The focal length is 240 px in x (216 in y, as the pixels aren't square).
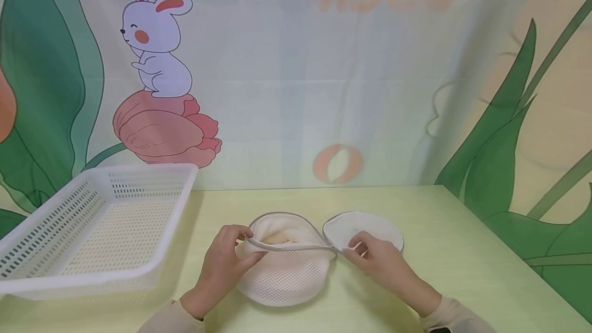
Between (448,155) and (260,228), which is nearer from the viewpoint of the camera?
(260,228)

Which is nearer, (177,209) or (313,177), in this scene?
(177,209)

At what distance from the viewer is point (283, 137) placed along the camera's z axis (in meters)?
0.619

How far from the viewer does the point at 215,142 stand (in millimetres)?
609

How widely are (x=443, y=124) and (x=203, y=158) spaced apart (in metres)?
0.629

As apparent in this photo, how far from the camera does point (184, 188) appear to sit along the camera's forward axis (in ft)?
1.713

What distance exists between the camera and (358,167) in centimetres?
71.0

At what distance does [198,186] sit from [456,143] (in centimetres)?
72.8

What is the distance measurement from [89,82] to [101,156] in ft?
0.673

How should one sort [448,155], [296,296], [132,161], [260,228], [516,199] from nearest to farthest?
1. [296,296]
2. [260,228]
3. [516,199]
4. [132,161]
5. [448,155]

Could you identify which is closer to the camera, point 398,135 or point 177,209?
point 177,209

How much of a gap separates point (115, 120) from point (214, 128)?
213 millimetres

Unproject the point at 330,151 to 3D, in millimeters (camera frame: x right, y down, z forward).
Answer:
(93, -46, 663)

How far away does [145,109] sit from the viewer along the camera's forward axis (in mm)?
547

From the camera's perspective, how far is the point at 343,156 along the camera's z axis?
679mm

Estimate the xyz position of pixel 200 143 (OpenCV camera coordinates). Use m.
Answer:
(-0.236, -0.064, 0.608)

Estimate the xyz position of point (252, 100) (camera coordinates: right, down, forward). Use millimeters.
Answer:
(-98, -166, 556)

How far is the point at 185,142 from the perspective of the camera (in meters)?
0.604

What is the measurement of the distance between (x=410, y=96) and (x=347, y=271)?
0.465 m

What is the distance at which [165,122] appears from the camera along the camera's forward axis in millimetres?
567

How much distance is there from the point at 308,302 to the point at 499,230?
0.488m

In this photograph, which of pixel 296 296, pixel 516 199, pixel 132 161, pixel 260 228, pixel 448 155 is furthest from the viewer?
pixel 448 155

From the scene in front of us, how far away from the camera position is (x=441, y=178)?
0.756 metres
